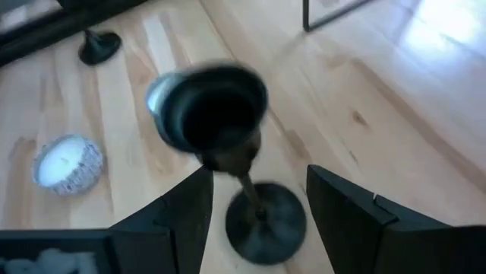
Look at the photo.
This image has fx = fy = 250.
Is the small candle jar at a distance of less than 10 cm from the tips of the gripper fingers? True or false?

False

